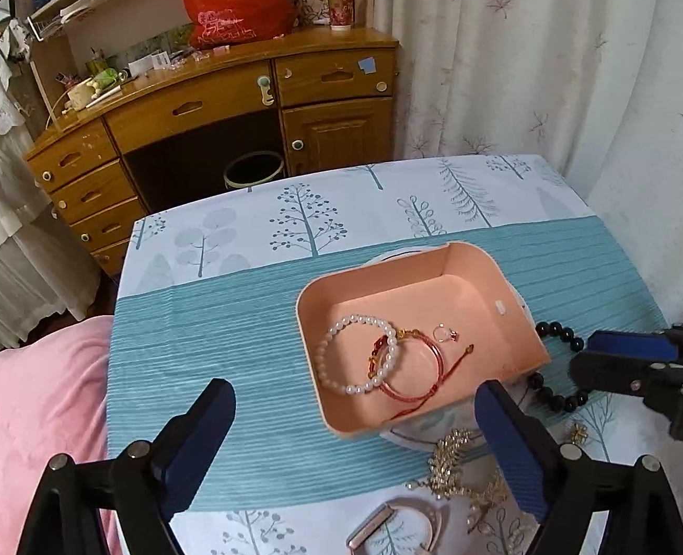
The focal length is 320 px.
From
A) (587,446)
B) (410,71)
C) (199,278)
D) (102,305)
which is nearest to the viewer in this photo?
(587,446)

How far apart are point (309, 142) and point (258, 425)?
2.841 ft

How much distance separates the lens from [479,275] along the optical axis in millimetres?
286

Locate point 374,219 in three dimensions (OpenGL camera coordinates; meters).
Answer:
(0.038, 0.067, -0.365)

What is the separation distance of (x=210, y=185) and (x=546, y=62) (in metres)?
1.247

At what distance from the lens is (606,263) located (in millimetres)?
319

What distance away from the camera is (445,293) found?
0.300 m

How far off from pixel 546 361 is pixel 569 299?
0.135m

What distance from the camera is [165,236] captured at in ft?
1.212

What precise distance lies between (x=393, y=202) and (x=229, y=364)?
260 millimetres

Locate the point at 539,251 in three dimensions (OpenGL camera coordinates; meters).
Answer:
(0.235, 0.034, -0.332)

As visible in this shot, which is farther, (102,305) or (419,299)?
(102,305)

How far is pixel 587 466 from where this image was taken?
5.4cm

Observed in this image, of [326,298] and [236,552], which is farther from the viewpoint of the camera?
[326,298]

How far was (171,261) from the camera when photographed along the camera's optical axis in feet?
1.126

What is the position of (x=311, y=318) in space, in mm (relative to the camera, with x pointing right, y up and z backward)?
(-26, -35, -270)

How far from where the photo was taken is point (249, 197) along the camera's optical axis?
40.0cm

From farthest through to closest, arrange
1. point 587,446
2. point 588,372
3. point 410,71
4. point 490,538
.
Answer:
point 410,71 → point 587,446 → point 490,538 → point 588,372

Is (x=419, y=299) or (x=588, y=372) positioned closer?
(x=588, y=372)

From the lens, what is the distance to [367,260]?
330 millimetres

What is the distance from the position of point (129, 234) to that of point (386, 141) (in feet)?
3.113

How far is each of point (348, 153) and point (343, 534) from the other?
3.272ft

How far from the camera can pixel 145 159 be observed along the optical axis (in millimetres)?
865
